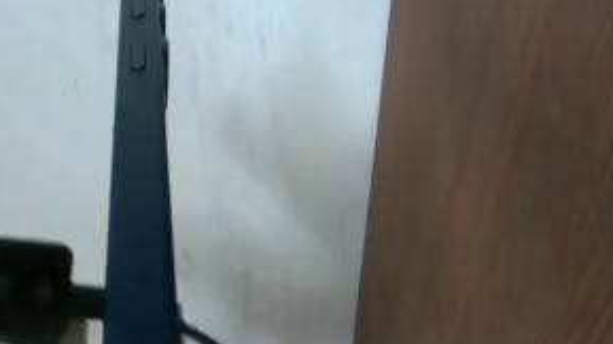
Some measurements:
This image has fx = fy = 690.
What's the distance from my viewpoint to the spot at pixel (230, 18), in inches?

18.4 inches.

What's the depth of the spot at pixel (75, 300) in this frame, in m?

0.290 metres.

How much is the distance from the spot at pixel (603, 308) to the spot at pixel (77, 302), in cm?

26.2 centimetres.

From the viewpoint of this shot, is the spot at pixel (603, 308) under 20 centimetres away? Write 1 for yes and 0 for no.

0

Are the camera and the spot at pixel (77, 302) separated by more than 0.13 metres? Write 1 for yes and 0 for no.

1

